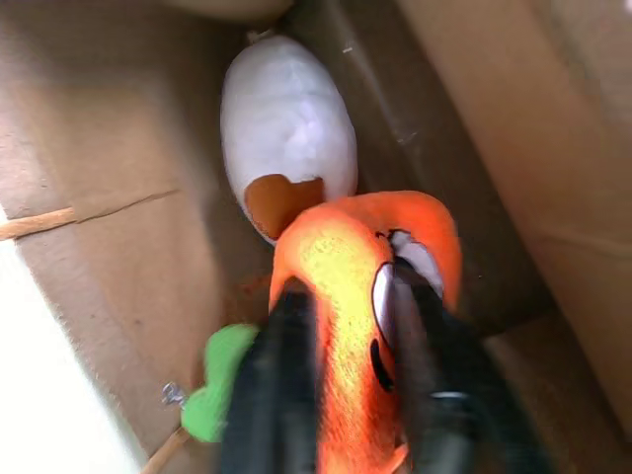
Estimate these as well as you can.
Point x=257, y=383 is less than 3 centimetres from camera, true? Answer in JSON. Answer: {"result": false}
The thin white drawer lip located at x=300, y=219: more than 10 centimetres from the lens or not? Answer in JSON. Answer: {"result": null}
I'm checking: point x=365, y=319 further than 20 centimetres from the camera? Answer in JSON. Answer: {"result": false}
